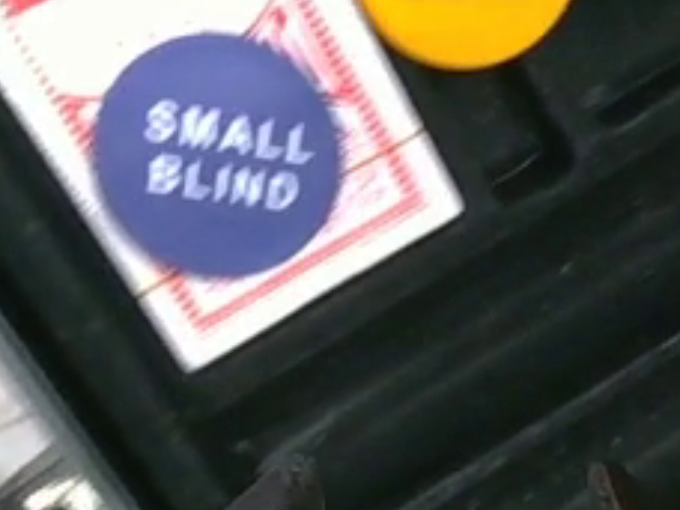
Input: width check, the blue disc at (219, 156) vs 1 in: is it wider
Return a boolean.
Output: true
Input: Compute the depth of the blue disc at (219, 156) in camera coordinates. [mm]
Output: about 226 mm
